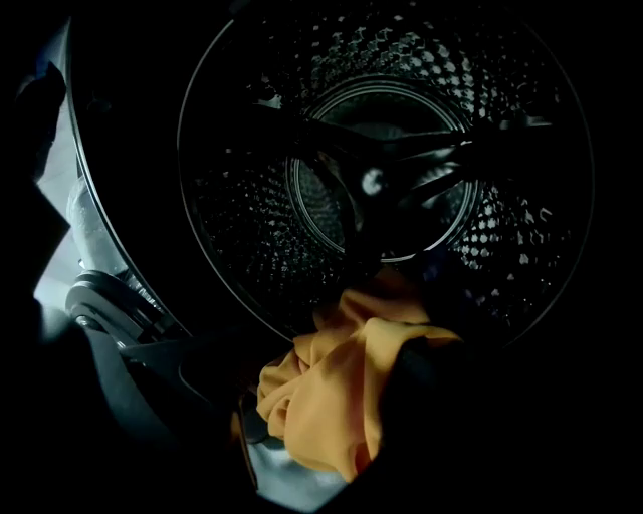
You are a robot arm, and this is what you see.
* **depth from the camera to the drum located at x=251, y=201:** 34.1cm
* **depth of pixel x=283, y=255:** 42.3cm
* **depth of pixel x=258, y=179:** 34.8cm
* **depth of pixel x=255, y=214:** 35.8cm
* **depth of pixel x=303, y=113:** 31.6cm
